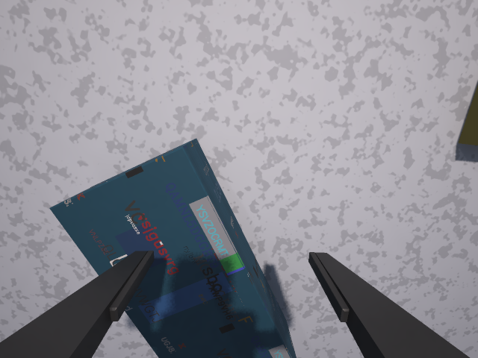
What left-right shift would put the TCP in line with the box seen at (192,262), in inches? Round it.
Estimate: 1 inch to the left.
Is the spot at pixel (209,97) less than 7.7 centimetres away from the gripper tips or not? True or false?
false
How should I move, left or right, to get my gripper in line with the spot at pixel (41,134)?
My answer: left.
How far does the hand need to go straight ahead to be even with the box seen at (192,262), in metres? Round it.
Around 0.03 metres forward.
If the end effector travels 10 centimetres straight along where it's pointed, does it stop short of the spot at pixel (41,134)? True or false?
false
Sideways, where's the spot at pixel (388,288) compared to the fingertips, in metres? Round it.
I'd say 0.14 metres to the right.
